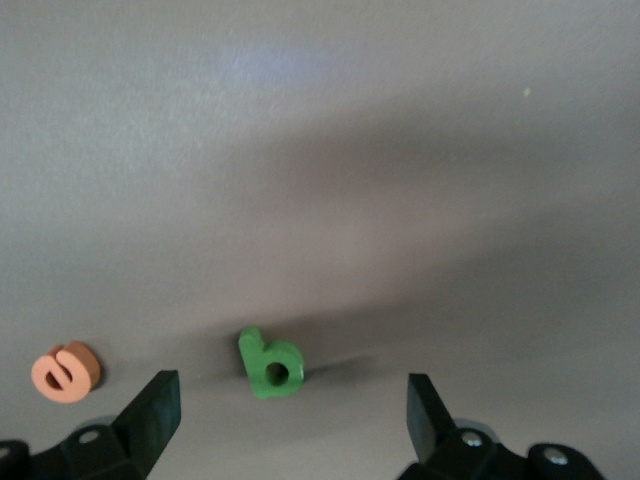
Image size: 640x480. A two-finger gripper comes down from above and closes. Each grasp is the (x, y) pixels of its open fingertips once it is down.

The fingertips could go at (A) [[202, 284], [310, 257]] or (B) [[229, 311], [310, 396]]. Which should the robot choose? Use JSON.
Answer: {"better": "B", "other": "misses"}

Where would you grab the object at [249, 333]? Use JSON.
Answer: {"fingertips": [[223, 360], [328, 353]]}

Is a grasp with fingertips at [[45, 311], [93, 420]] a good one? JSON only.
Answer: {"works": true}

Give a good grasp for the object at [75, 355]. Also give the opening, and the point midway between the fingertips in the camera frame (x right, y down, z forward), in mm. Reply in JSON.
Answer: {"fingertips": [[28, 334], [111, 403]], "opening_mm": 47, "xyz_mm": [-113, 58, 172]}

